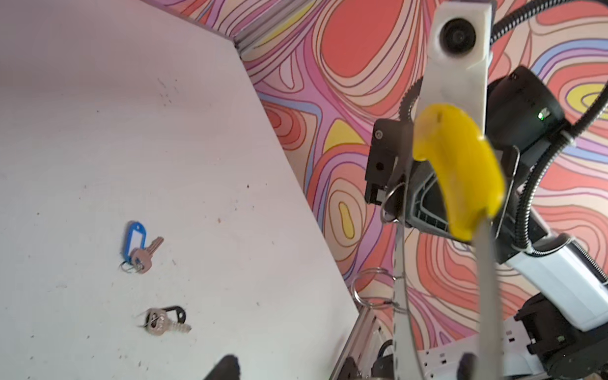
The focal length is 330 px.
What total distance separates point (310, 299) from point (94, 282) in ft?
1.269

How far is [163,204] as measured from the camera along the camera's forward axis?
466 mm

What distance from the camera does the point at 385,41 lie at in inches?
30.23

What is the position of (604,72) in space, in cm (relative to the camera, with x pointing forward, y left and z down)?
(59.1, -61.2, -22.3)

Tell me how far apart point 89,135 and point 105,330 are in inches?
8.21

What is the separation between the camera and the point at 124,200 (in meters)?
0.422

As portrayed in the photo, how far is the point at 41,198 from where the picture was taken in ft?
1.159

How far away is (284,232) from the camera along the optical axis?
2.214 ft

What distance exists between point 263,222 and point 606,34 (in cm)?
76.8

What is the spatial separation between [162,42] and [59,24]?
17.6 centimetres

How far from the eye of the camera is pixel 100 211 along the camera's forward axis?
0.394 metres

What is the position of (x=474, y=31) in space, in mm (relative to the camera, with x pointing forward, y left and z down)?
(180, -100, -87)

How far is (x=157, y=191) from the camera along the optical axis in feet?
1.535

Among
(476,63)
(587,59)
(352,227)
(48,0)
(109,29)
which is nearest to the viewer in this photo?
(476,63)

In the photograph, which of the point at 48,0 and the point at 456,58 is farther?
the point at 48,0

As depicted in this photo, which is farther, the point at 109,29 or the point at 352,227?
the point at 352,227

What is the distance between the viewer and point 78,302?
1.113 feet
